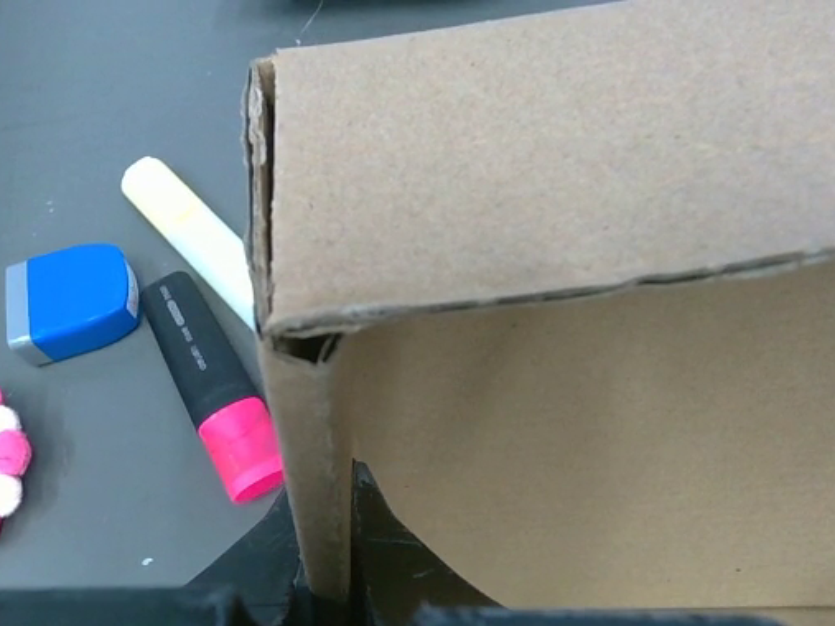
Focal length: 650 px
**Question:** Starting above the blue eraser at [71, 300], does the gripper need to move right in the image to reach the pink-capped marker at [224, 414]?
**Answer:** yes

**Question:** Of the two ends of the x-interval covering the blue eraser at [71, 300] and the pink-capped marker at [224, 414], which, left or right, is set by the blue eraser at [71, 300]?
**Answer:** left

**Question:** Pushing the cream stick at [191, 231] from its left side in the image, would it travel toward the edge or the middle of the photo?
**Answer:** the middle

